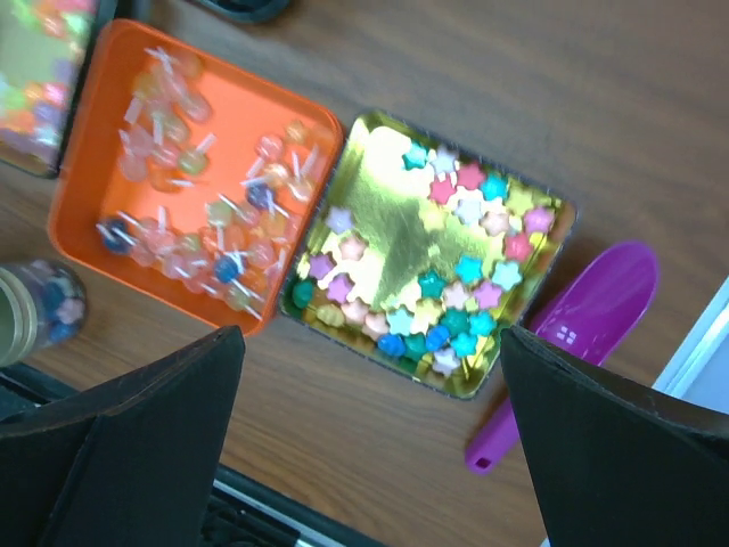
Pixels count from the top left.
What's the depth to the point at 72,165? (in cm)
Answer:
33.6 centimetres.
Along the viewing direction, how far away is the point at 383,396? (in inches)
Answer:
16.1 inches.
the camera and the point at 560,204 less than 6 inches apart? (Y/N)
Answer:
N.
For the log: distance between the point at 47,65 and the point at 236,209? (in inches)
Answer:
7.7 inches.
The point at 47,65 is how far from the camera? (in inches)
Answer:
14.4 inches.
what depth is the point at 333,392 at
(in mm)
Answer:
411 millimetres.
